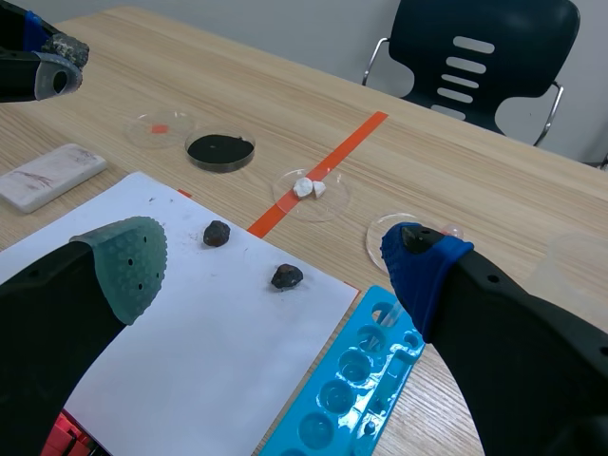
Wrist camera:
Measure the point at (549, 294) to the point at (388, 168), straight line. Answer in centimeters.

23.1 cm

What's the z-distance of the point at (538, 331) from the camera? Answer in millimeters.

70 mm

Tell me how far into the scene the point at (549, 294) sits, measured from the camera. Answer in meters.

0.363 m

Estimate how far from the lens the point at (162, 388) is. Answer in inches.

10.9 in

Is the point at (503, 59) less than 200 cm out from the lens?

yep

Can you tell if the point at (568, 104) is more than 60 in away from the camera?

nope

